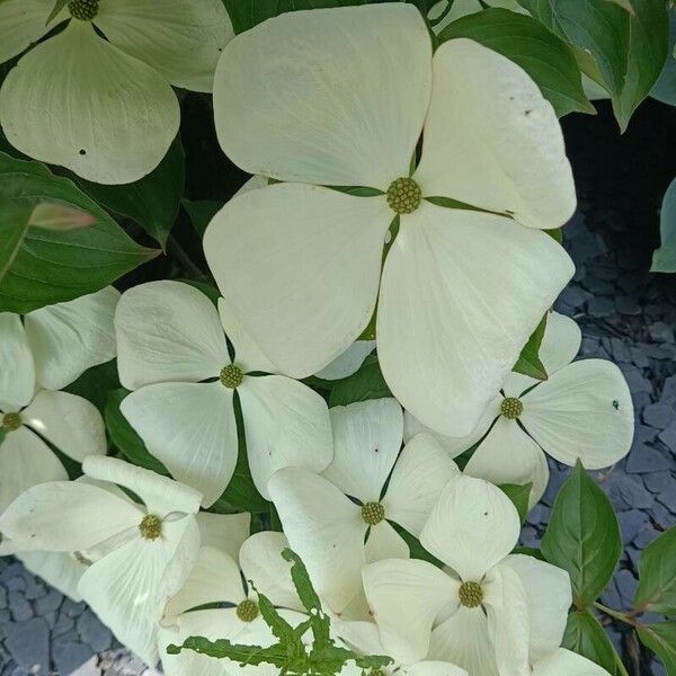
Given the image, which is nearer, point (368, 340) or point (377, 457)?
point (368, 340)

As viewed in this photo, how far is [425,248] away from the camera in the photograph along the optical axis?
0.98 feet

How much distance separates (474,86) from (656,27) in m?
0.14

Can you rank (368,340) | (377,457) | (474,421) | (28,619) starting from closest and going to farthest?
(474,421), (368,340), (377,457), (28,619)

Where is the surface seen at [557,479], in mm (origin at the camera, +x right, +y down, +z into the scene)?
(170, 110, 647)

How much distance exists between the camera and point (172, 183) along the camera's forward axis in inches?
15.2

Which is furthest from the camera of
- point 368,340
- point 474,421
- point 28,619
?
point 28,619

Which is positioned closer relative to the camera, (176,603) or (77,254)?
(77,254)

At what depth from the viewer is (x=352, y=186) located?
1.03ft

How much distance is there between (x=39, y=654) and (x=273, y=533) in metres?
0.32

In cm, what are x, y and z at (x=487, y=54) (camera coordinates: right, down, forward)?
(4, -8, 23)

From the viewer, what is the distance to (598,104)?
2.17 feet

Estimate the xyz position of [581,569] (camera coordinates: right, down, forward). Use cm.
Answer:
(13, 13, 45)

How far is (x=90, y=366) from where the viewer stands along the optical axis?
0.41m

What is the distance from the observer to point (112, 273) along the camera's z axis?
1.07ft

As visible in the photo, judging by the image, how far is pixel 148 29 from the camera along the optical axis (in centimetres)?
31

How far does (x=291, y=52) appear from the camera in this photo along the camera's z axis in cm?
25

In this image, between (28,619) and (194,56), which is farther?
(28,619)

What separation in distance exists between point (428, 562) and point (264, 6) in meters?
0.26

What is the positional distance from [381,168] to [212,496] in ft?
0.59

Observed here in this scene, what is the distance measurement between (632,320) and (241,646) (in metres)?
0.46

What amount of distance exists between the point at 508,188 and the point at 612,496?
47 cm

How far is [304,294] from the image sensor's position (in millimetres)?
294
